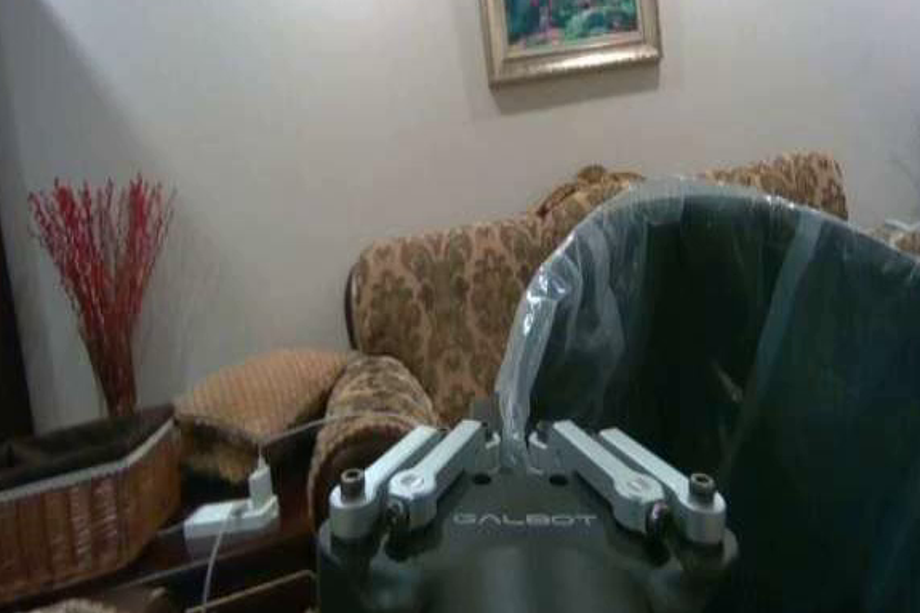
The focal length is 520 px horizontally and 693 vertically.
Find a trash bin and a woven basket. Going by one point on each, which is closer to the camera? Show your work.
Trash bin: at (789, 357), depth ≈ 28.8 cm
Woven basket: at (64, 504), depth ≈ 114.8 cm
Compare the depths: 28.8 < 114.8
Closer to the camera: trash bin
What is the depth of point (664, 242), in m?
0.32
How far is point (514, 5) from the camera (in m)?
2.19
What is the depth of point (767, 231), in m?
0.30
